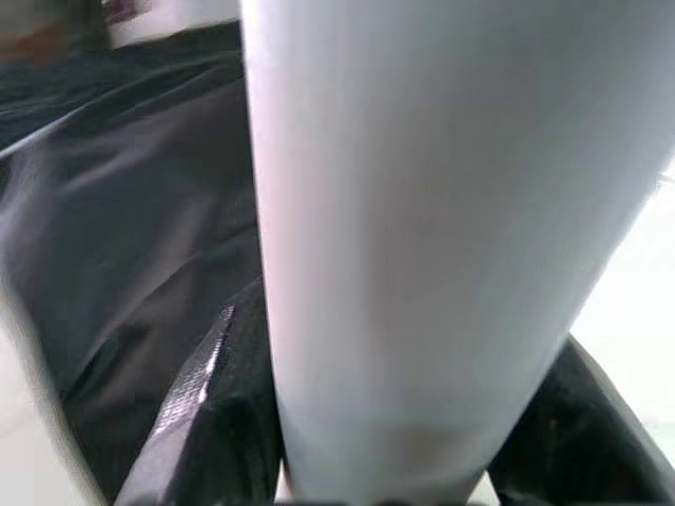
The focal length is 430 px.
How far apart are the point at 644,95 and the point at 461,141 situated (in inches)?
0.69

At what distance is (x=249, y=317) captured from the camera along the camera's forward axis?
0.068 metres

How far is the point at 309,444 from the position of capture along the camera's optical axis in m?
0.062

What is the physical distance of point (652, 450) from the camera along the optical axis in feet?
0.183

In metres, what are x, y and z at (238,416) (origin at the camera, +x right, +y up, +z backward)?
(-0.013, -0.023, -0.057)

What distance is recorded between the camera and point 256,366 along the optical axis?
2.39 inches

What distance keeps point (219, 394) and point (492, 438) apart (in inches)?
1.50

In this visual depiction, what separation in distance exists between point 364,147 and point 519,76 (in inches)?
0.64

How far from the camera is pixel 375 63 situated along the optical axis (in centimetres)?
4.1

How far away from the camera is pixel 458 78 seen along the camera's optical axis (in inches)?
1.59

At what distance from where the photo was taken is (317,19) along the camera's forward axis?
41 mm

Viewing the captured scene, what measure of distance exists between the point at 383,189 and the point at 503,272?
0.018 meters

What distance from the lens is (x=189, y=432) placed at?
55mm

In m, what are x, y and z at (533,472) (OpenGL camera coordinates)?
(0.028, -0.032, -0.060)

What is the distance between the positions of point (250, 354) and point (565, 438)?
1.79 inches

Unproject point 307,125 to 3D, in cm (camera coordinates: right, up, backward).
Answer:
(-0.3, 1.4, -4.8)

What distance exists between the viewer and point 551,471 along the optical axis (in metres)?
0.059
